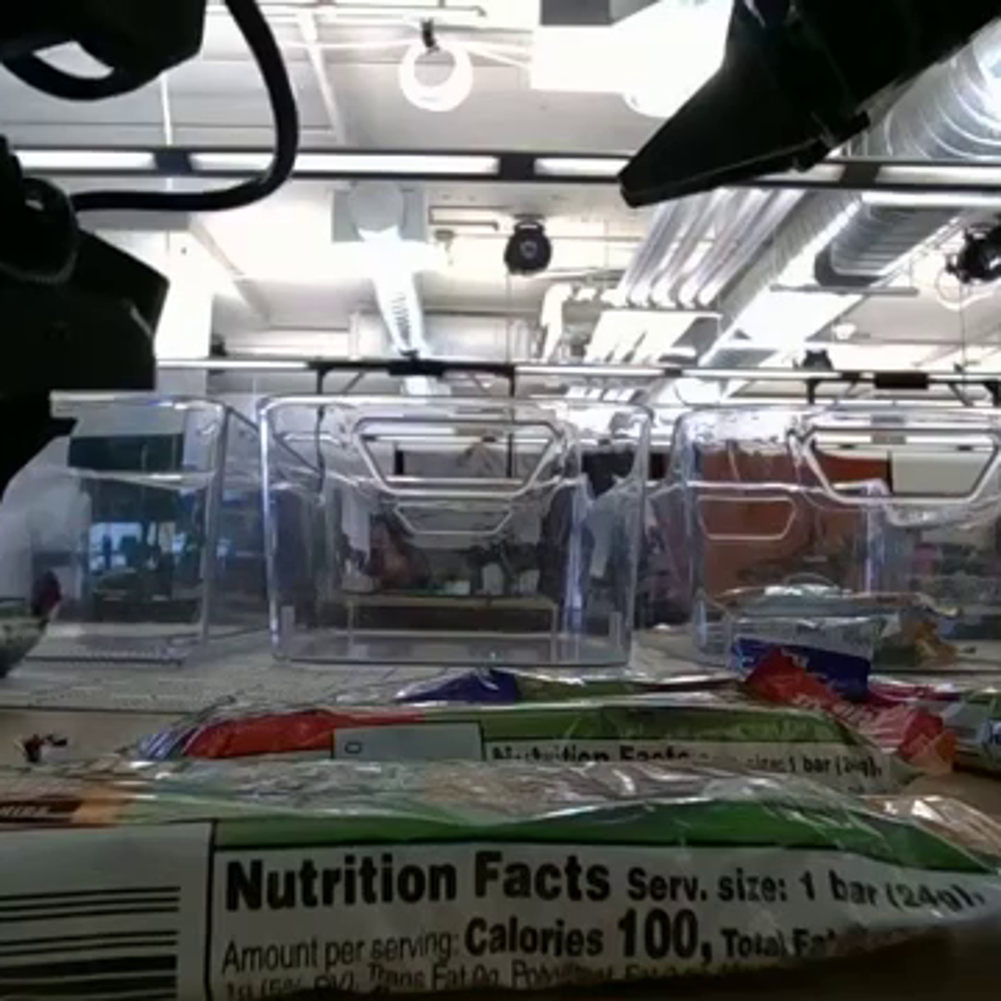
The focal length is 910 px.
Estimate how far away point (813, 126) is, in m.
0.34
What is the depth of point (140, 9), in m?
0.20
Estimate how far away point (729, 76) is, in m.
0.35
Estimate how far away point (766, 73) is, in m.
0.35
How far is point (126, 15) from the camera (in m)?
0.20
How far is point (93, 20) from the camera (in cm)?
20.3
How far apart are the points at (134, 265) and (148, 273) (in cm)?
0.5
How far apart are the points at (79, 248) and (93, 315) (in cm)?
8.4
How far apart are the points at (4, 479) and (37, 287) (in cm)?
7.1
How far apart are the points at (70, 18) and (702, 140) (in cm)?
24.7
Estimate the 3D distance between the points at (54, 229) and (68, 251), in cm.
0.7
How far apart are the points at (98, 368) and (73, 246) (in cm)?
8.8
